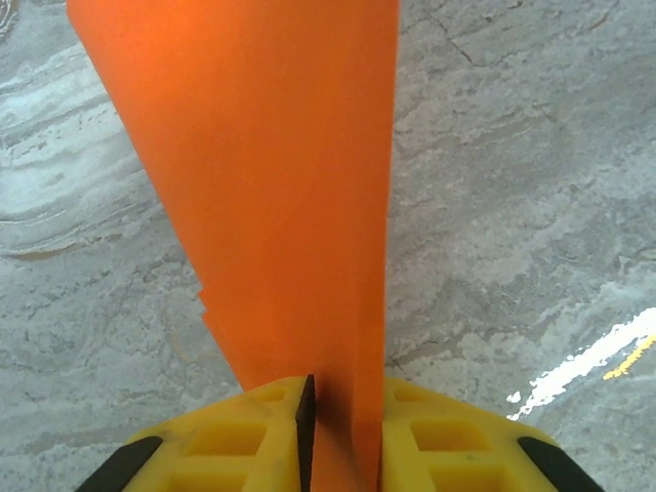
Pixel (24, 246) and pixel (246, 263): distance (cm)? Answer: approx. 7.4 centimeters
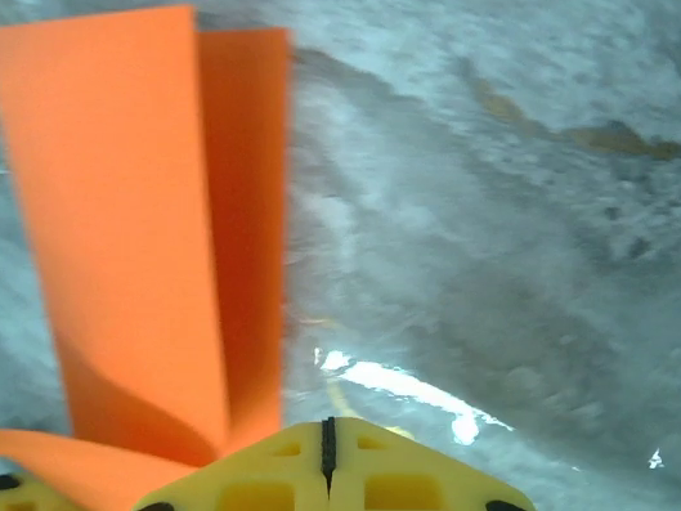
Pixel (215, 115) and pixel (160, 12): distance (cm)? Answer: approx. 2.9 centimeters
